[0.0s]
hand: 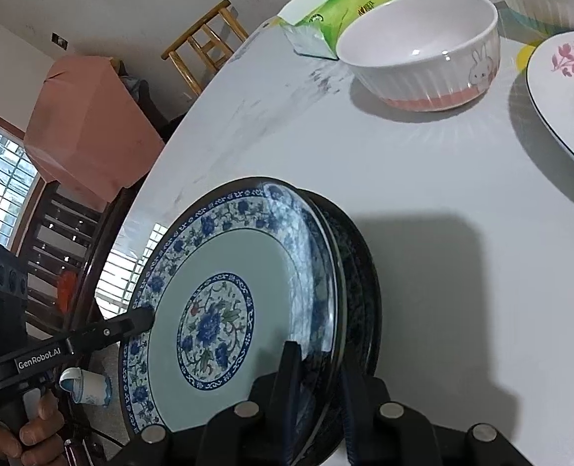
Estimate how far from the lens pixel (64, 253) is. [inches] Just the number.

93.8

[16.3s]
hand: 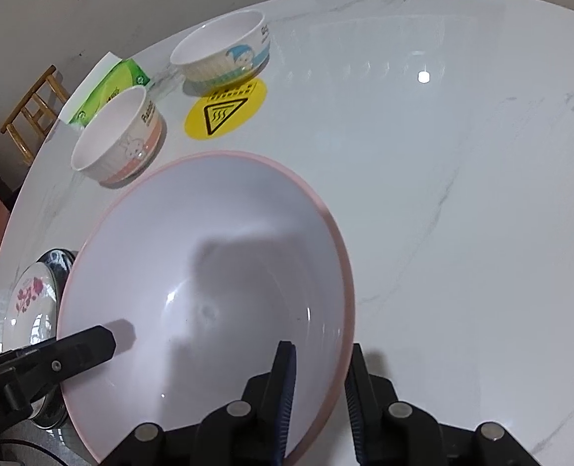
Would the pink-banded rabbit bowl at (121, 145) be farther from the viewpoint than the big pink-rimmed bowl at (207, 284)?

Yes

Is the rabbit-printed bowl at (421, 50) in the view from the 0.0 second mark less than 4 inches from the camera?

No

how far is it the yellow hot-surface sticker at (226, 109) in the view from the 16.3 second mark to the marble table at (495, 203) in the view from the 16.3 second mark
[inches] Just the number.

10.6

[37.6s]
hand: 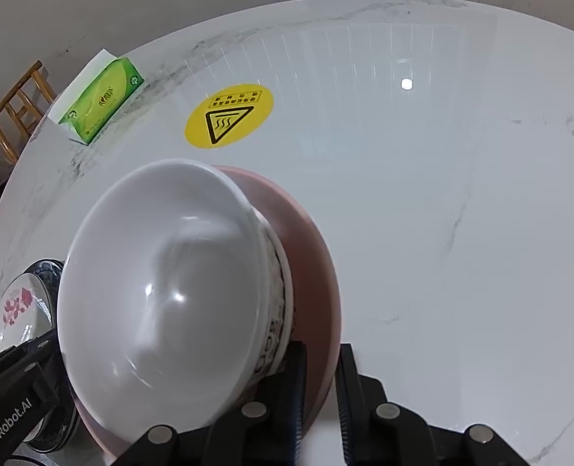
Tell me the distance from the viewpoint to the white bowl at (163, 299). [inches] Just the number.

5.8

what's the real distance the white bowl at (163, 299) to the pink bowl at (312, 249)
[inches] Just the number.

3.3

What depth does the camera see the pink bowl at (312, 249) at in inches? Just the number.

4.6

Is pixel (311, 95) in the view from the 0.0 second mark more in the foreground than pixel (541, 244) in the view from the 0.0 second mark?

No

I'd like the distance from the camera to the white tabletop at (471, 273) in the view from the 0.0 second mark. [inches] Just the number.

5.1

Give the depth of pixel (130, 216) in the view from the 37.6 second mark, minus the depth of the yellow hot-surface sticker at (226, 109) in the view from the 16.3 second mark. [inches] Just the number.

-6.6

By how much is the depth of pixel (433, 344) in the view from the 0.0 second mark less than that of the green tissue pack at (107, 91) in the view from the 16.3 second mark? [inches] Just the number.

9.7

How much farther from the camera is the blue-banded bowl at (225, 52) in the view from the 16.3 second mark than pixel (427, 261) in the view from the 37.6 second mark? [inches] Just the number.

3.0

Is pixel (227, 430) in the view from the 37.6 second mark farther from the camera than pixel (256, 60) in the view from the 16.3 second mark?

No

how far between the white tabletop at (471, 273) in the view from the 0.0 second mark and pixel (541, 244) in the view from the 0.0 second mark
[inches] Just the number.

1.6

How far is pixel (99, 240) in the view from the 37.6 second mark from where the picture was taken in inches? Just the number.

5.2

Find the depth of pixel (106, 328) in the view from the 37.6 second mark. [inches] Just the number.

5.0

